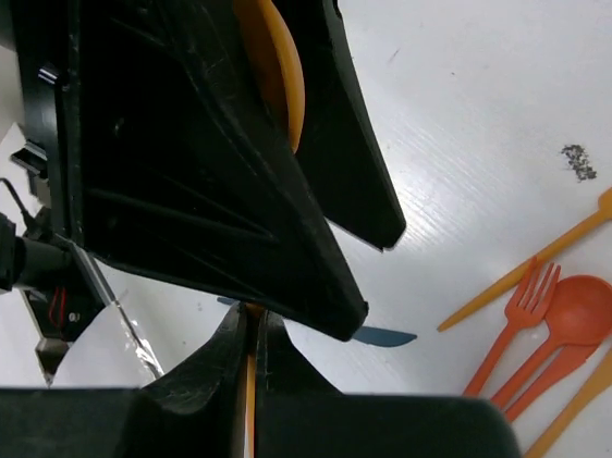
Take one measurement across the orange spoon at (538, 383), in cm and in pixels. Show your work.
Physical size ≈ 6.2 cm
Edge pixels: (507, 409), (584, 346)
Size in the image = √((584 − 507)² + (409 − 346)²) = 99 px
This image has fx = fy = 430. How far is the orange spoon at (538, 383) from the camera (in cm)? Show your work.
Distance = focal length × physical size / size in the image = 430 × 6.2 / 99 = 26.9 cm
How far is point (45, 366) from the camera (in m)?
0.538
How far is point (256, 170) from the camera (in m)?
0.095
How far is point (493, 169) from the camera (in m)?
0.317
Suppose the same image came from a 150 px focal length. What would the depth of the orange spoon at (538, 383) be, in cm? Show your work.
Distance = focal length × physical size / size in the image = 150 × 6.2 / 99 = 9.4 cm
